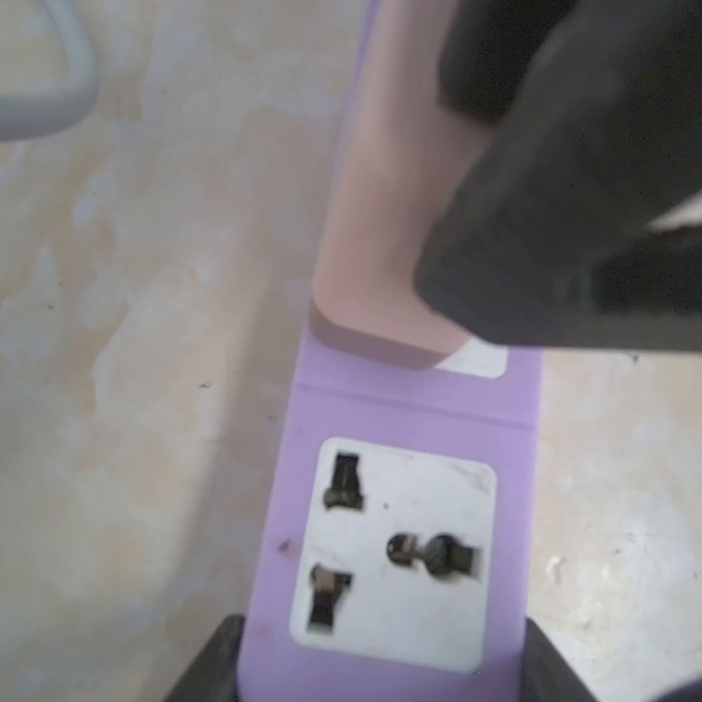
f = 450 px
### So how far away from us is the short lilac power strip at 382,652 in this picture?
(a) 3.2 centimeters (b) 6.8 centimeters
(b)

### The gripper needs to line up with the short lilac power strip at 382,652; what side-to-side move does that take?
right: 0.4 centimeters

